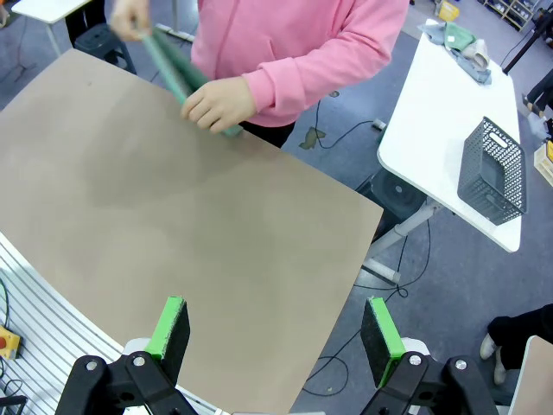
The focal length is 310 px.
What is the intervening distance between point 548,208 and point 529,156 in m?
0.58

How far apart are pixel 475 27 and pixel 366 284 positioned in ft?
14.32

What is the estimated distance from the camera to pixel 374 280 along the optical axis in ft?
5.38

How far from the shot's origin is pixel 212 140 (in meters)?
0.77

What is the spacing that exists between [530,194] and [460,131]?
201.7cm

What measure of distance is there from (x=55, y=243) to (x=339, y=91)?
2.09 meters

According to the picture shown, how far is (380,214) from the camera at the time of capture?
77.2 cm

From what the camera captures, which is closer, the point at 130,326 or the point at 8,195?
the point at 130,326

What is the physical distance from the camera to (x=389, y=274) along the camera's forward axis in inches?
64.04

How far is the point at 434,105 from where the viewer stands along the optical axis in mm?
1008

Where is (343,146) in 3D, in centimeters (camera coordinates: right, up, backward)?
(42.1, 43.2, -196.1)

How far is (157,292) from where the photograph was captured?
606 millimetres

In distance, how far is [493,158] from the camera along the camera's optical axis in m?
0.98

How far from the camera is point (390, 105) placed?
2.22 m

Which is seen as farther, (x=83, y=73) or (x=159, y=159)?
(x=83, y=73)

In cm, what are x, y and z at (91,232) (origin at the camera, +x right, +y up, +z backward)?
(-42.7, -4.2, -62.7)

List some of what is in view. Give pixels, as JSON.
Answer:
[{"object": "blurred green strip", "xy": [173, 57]}]

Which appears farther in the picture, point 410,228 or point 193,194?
point 410,228
